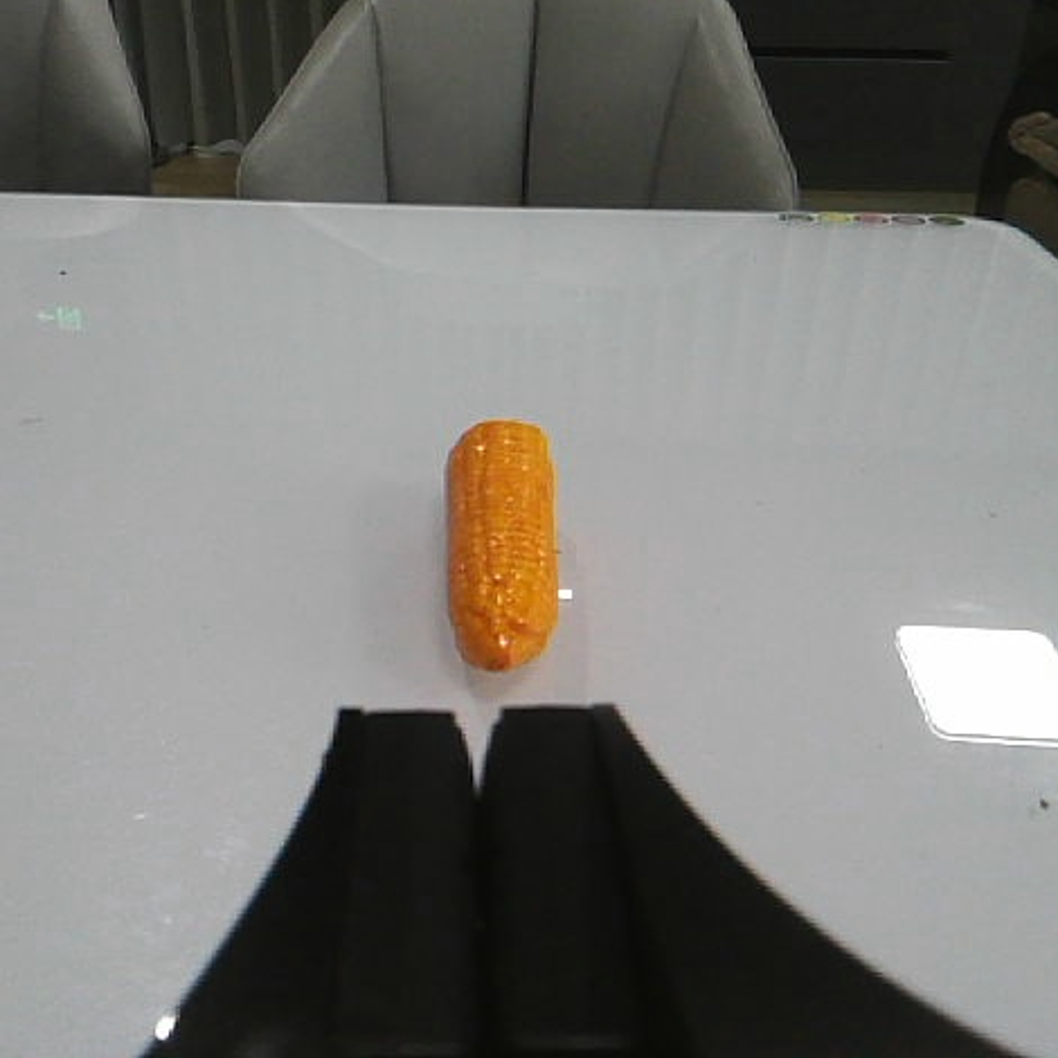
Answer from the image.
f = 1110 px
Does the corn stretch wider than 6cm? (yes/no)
No
